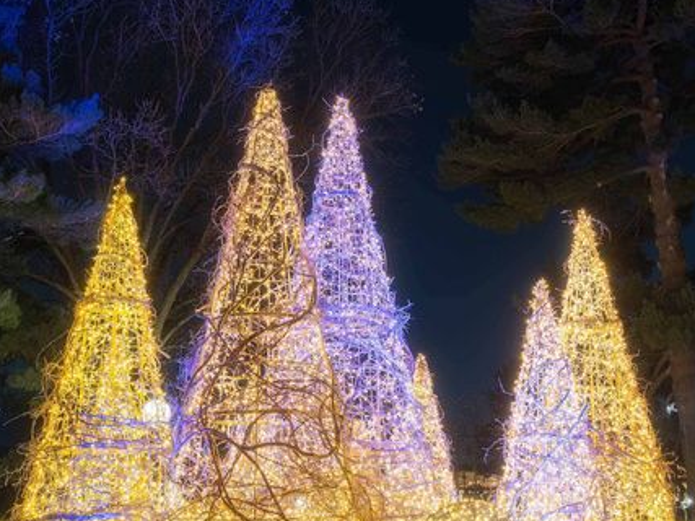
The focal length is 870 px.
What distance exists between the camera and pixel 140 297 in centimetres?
836

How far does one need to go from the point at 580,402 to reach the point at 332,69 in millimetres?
14710

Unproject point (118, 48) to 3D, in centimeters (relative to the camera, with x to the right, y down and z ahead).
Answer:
(-538, -498, 2041)

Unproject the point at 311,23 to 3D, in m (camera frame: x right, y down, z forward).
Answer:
(-0.89, -5.93, 21.76)

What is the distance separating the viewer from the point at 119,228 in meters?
8.50

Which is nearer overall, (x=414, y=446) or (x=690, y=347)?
(x=414, y=446)

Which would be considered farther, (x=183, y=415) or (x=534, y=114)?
(x=534, y=114)

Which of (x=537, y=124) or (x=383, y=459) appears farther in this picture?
(x=537, y=124)

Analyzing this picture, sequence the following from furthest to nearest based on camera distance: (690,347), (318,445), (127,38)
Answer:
(127,38), (690,347), (318,445)

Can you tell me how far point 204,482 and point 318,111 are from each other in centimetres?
1532

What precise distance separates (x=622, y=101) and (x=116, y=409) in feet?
44.9

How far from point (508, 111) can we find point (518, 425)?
10.3 metres

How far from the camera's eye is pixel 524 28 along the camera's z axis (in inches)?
732

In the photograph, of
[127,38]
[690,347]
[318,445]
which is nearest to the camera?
[318,445]

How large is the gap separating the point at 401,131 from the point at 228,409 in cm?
1566

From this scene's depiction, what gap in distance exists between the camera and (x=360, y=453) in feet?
24.2

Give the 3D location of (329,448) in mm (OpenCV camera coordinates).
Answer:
(-142, 1505, 6919)

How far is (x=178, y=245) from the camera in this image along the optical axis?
2235 centimetres

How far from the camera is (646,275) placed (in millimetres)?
21114

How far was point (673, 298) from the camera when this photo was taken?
16175 millimetres

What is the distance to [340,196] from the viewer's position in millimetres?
8381

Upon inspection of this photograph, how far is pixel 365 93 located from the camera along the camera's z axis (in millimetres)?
21587

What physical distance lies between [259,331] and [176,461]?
1393 millimetres
